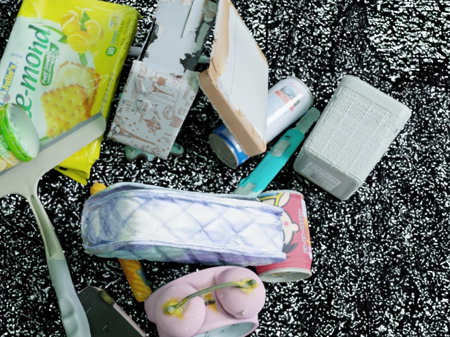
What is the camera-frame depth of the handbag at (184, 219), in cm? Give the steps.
Edges: (80, 220), (286, 234)
Actual span parallel to the image plane ≈ 21.6 cm
Apparent span = √((286 - 80)² + (234 - 220)²) = 206 px
Focal length ≈ 630 px
Distance from the camera = focal length × actual span / apparent span = 630 × 21.6 / 206 = 66.1 cm
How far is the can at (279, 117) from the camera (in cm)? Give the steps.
Edges: (217, 156), (306, 85)
Actual span parallel to the image plane ≈ 14.5 cm
Apparent span = √((306 - 217)² + (156 - 85)²) = 114 px
Distance from the camera = focal length × actual span / apparent span = 630 × 14.5 / 114 = 80.1 cm
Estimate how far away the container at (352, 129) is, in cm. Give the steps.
Edges: (380, 91), (322, 188)
Actual span parallel to the image plane ≈ 13.8 cm
Apparent span = √((380 - 322)² + (188 - 91)²) = 113 px
Distance from the camera = focal length × actual span / apparent span = 630 × 13.8 / 113 = 76.9 cm
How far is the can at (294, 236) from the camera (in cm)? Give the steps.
Edges: (284, 190), (284, 282)
Actual span parallel to the image plane ≈ 10.6 cm
Apparent span = 282 - 190 = 92 px
Distance from the camera = focal length × actual span / apparent span = 630 × 10.6 / 92 = 72.6 cm
